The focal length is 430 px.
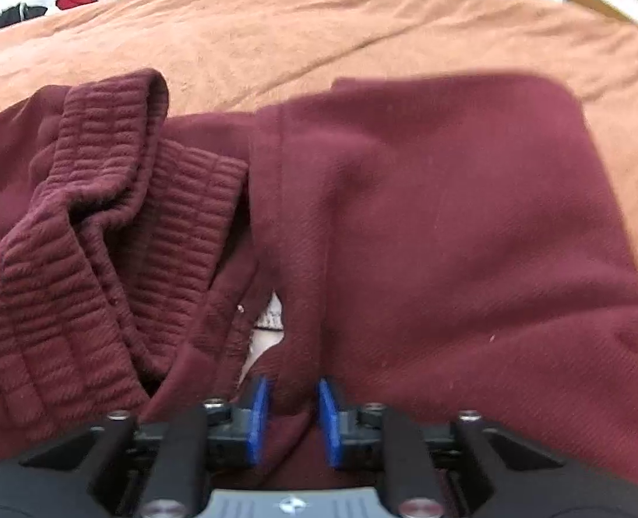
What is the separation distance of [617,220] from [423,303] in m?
0.100

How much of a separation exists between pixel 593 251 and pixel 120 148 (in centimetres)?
19.7

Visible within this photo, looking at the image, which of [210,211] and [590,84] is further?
[590,84]

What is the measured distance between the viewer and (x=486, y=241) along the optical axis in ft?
0.552

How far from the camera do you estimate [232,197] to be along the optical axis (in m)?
0.175

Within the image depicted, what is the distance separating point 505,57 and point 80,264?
429mm

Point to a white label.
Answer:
(270, 321)

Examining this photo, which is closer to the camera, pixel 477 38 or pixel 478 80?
pixel 478 80

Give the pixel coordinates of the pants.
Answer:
(446, 238)

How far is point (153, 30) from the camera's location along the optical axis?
0.495 metres

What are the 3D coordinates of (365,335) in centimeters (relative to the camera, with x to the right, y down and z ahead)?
(1.7, 2.8, 16.0)

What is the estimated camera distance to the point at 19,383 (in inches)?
4.72

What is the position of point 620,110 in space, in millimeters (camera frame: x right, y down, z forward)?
(283, -142, 321)

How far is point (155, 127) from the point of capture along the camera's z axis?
16.6 centimetres

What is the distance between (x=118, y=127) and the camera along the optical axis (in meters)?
0.157

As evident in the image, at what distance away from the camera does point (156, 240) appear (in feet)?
0.535

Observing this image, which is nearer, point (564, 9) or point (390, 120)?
point (390, 120)

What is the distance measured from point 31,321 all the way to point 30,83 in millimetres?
478

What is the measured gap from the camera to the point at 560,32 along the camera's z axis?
0.433m
